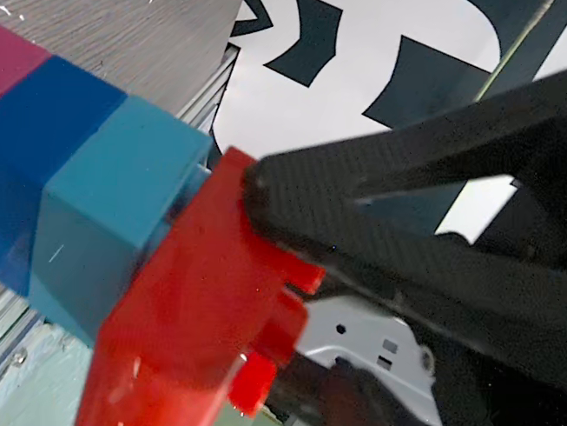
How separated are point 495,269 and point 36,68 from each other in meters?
0.08

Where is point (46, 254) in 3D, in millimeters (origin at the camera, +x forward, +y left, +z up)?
(102, 42, -8)

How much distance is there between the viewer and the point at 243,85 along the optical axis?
0.75 m

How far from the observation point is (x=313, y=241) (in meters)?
0.10

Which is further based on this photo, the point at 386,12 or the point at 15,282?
the point at 386,12

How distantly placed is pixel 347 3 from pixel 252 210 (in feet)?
2.04

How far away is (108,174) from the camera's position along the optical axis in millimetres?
99

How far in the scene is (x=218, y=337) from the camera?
0.309ft

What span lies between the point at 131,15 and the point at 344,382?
0.877 ft

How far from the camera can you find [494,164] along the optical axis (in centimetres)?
13.1

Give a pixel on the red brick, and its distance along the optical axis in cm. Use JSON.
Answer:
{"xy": [186, 323], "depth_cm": 9.2}

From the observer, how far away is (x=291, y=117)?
0.76 m

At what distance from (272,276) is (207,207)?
0.01 metres

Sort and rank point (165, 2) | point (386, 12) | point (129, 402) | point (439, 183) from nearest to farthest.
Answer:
1. point (129, 402)
2. point (439, 183)
3. point (165, 2)
4. point (386, 12)

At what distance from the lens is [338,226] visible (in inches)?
4.03

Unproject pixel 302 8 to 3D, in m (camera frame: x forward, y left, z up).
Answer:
(0.688, -0.024, 0.222)

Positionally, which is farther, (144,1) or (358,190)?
(144,1)

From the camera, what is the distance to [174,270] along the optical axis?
0.312 feet
